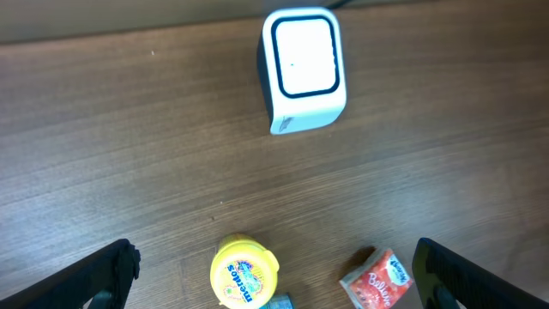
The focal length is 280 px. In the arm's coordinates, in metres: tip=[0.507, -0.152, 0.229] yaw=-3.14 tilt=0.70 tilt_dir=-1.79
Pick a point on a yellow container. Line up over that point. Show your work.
Yellow container: pixel (244, 264)
Spot straight below the gripper: (235, 228)
Gap right in the picture ≈ 0.004 m
Gap up in the picture ≈ -0.025 m
Picture right, in the arm's axes = (cos(yaw), sin(yaw)) = (cos(-3.14), sin(-3.14)) = (-1.000, -0.002)
Picture up, in the arm's axes = (-sin(yaw), cos(yaw)) = (0.002, -1.000)
Move = gap right · picture right + gap up · picture up = 0.004 · (-1.000, -0.002) + (-0.025) · (0.002, -1.000) = (-0.004, 0.025) m
New position = tip + move = (0.507, -0.152) + (-0.004, 0.025) = (0.503, -0.127) m
Distance to move = √((-0.004)² + 0.025²) = 0.025 m
Lined up already (within 0.02 m)? 0.025 ≥ 0.02, so no
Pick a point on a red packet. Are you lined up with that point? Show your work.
Red packet: pixel (376, 284)
Spot straight below the gripper: (235, 228)
Gap right in the picture ≈ 0.159 m
Gap up in the picture ≈ -0.060 m
Picture right, in the arm's axes = (cos(yaw), sin(yaw)) = (cos(-3.14), sin(-3.14)) = (-1.000, -0.002)
Picture up, in the arm's axes = (-sin(yaw), cos(yaw)) = (0.002, -1.000)
Move = gap right · picture right + gap up · picture up = 0.159 · (-1.000, -0.002) + (-0.060) · (0.002, -1.000) = (-0.159, 0.060) m
New position = tip + move = (0.507, -0.152) + (-0.159, 0.060) = (0.348, -0.092) m
Distance to move = √((-0.159)² + 0.060²) = 0.170 m
Lined up (within 0.02 m)? 0.170 ≥ 0.02, so no
